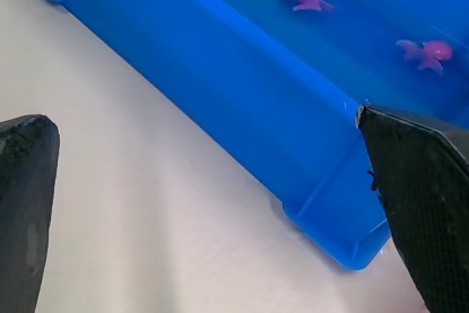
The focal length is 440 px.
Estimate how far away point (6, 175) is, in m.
0.067
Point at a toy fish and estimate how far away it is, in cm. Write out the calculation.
Location: (433, 51)
Endpoints: (404, 56), (449, 57)
Size in pixels = sqrt((449 - 404)^2 + (57 - 56)^2) = 45 px
Physical size: about 3.0 cm
Distance from the camera = focal length * physical size / size in pixels = 440 * 3.0 / 45 = 29.3 cm
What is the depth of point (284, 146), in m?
0.202
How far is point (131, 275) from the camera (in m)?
0.204
